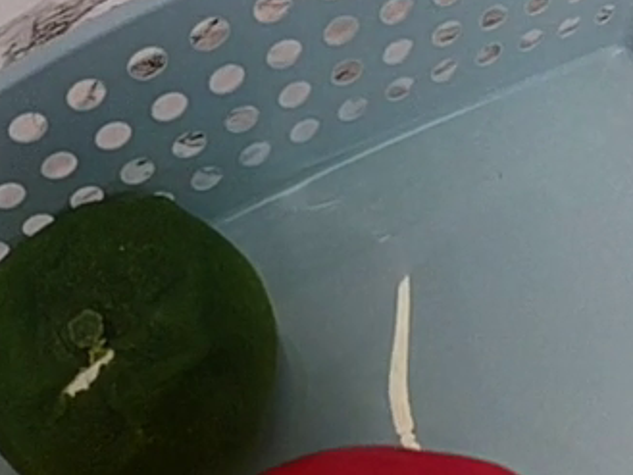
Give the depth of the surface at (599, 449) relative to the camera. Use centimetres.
The image puts the surface at (599, 449) at a depth of 15.4 centimetres.
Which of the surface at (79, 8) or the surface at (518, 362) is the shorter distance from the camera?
Of the surface at (79, 8) and the surface at (518, 362), the lower depth value goes to the surface at (518, 362).
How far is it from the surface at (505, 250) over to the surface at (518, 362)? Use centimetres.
Between the surface at (505, 250) and the surface at (518, 362), the distance is 3.3 centimetres.
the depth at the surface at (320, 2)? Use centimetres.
From the lens, the surface at (320, 2) is about 14.3 centimetres away.
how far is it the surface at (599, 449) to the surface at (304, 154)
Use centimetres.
Taking depth into account, the surface at (599, 449) and the surface at (304, 154) are 11.6 centimetres apart.
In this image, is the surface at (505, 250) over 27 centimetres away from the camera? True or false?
false
